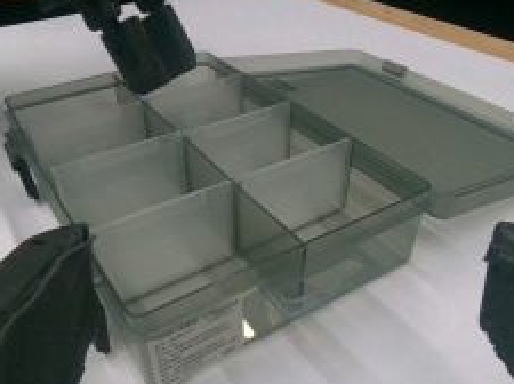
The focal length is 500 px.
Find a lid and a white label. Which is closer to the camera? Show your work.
Lid: at (487, 154), depth ≈ 28.7 cm
White label: at (206, 339), depth ≈ 17.0 cm
Comparison: 17.0 < 28.7
Answer: white label
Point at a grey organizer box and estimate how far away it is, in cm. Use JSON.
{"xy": [252, 181], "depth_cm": 20.9}
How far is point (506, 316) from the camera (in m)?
0.089
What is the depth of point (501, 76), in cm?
37.9
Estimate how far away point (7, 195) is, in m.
0.274
